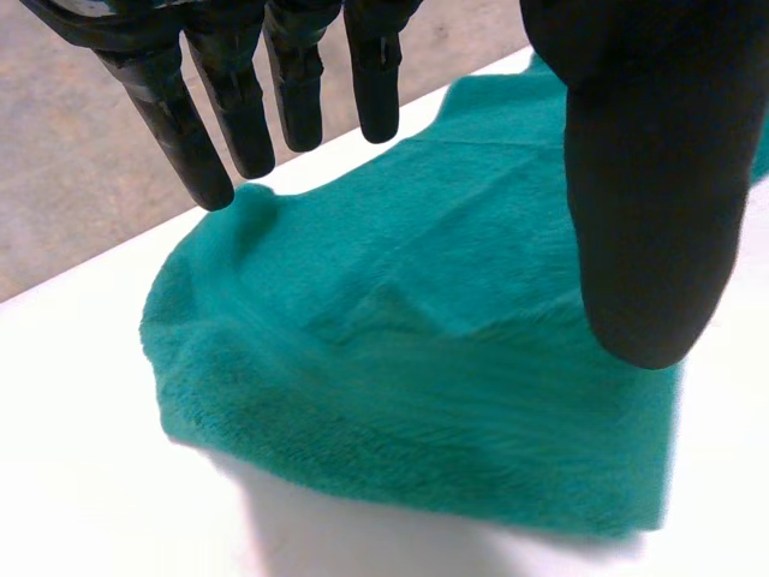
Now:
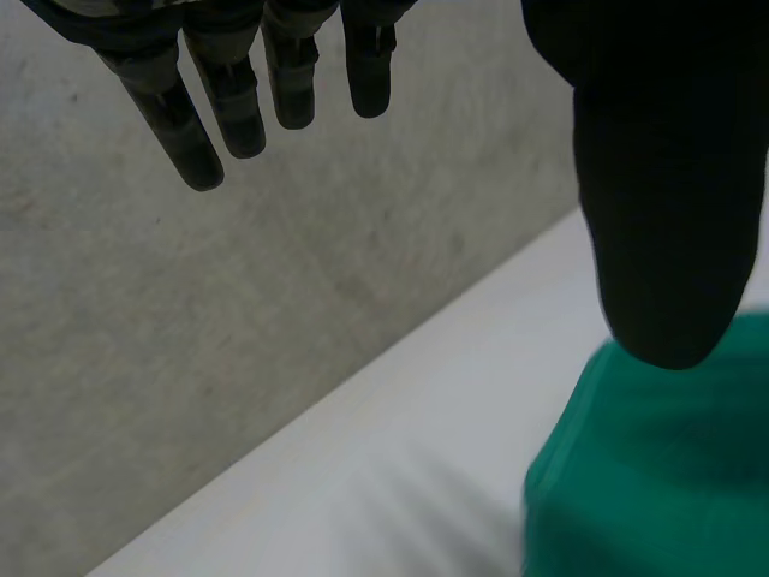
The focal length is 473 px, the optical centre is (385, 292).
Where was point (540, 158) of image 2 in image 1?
out of view
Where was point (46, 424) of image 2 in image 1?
out of view
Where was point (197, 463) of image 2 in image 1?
[156, 200]
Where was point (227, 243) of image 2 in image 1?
out of view
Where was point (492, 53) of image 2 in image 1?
out of view
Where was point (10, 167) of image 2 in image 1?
out of view
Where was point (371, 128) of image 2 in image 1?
out of view
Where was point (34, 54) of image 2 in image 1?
out of view
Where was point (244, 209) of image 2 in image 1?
out of view
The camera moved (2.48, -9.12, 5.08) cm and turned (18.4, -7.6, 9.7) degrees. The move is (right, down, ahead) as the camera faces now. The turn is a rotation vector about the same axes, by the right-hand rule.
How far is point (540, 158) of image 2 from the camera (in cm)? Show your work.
In image 1: out of view, so can't triangulate
Estimated depth ~ 78.9 cm
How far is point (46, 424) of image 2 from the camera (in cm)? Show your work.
In image 1: out of view, so can't triangulate
Estimated depth ~ 55.2 cm
